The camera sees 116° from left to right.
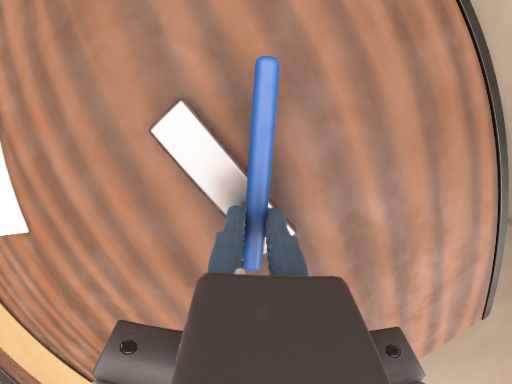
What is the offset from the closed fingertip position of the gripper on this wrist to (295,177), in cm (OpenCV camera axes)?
(2.9, -2.8, 1.2)

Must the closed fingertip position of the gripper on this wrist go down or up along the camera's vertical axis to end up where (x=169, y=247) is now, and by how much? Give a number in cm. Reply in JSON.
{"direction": "down", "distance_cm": 2.9}

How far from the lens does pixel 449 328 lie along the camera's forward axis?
262mm

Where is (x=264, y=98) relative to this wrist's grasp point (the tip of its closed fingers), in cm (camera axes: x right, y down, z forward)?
(0.5, -6.8, -3.7)

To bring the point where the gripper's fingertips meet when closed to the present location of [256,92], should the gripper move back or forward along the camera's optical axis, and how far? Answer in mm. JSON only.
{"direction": "back", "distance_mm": 37}

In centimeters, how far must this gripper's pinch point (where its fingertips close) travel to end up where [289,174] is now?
4.0

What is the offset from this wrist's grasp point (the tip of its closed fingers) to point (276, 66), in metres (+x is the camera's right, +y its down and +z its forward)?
(0.012, -0.086, -0.043)

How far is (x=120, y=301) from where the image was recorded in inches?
8.74

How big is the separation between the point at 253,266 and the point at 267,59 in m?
0.131

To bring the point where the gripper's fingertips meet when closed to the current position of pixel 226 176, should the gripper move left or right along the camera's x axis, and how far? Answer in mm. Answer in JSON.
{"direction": "left", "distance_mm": 20}

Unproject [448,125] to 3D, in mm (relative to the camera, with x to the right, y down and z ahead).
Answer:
(163, -56, 165)

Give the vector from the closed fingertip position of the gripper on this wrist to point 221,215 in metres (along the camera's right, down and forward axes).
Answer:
(-0.026, 0.000, 0.021)

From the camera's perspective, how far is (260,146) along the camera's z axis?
14.0 cm

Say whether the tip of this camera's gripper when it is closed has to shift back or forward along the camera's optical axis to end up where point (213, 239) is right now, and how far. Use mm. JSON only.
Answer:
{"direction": "forward", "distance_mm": 28}

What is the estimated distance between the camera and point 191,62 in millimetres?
151

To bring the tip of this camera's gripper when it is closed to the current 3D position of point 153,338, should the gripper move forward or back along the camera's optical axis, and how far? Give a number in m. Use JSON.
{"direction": "back", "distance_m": 0.116}

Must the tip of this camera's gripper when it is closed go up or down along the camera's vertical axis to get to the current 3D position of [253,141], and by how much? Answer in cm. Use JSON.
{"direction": "up", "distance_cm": 4.6}

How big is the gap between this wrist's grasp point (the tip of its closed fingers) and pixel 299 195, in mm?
39
